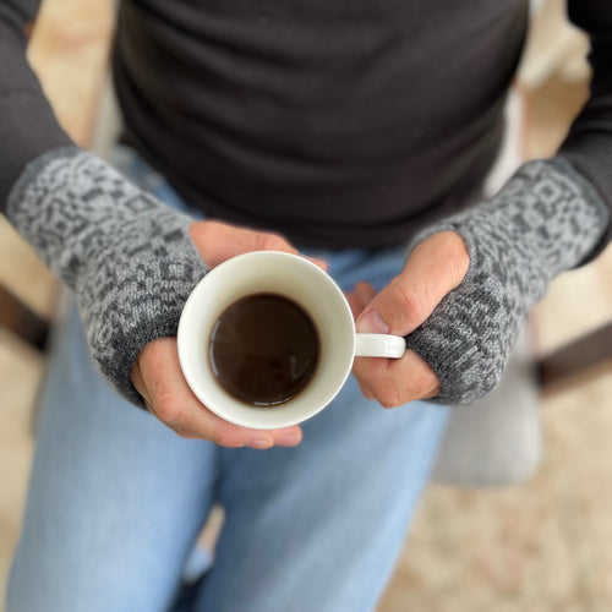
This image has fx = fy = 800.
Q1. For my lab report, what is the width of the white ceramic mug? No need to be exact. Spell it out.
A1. eighty-three millimetres

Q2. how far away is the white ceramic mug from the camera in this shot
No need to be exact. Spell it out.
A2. four hundred two millimetres

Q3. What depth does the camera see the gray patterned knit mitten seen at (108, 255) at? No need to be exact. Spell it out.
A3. four hundred five millimetres

